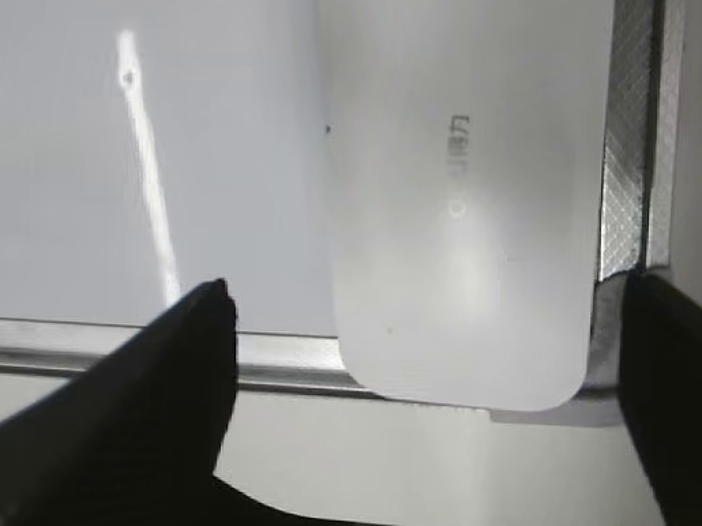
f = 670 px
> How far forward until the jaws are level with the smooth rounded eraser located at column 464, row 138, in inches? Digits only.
1.6
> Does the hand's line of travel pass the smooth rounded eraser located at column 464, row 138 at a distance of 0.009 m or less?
Nope
